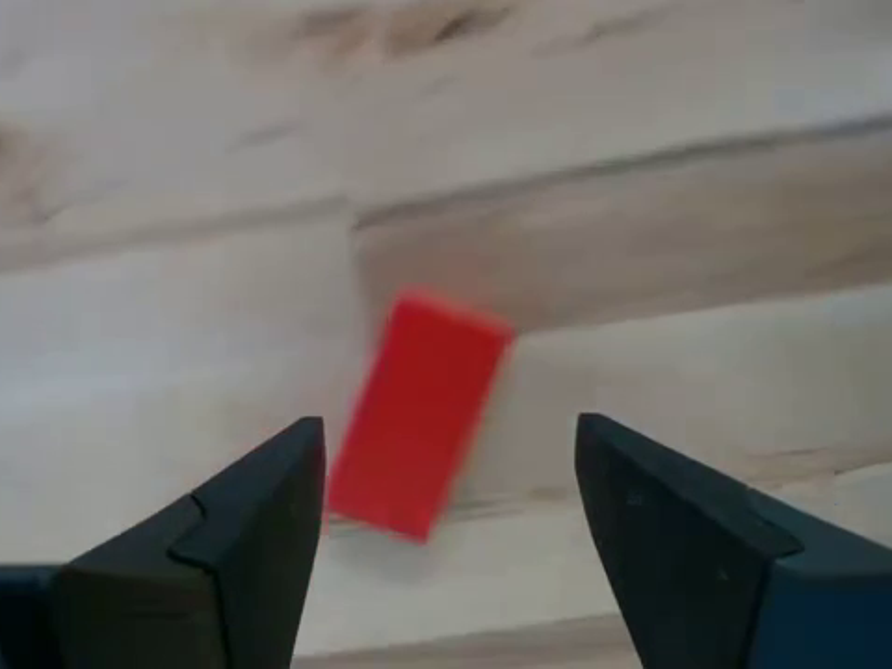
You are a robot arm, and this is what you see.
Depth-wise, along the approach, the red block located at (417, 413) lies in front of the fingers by 4 cm.
